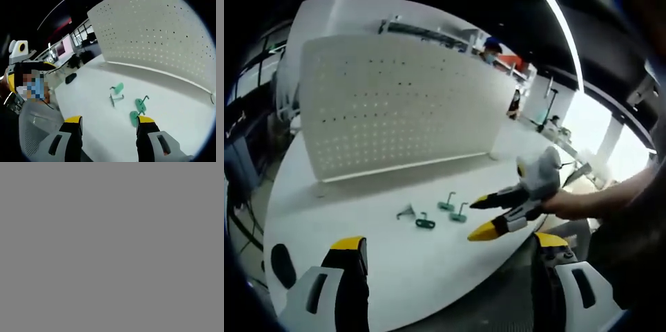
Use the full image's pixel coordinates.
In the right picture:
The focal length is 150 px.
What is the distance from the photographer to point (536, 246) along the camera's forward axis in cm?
8.0

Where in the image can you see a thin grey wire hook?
(406, 211)

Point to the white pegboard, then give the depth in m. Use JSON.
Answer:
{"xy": [397, 104], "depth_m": 0.316}

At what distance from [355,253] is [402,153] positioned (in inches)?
14.69

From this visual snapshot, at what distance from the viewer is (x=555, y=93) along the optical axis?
58.45 inches

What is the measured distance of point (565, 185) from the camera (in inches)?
25.76

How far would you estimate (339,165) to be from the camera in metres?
0.31

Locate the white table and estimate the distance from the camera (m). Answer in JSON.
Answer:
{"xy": [348, 208], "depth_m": 0.284}

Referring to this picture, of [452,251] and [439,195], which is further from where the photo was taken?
[439,195]

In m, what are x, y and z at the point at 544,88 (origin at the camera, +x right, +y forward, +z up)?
(3.385, 3.688, 2.803)

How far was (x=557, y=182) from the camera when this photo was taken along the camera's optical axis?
192 mm

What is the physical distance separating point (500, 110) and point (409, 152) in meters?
0.40

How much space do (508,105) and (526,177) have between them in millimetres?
466

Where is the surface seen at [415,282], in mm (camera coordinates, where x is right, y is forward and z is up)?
(-57, 203, -205)

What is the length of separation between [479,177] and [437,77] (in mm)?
354

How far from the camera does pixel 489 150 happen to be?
0.68 m

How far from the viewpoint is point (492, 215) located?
38.0 cm

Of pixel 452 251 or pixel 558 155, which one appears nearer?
pixel 558 155

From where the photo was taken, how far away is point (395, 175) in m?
0.41

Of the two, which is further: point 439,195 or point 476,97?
point 476,97
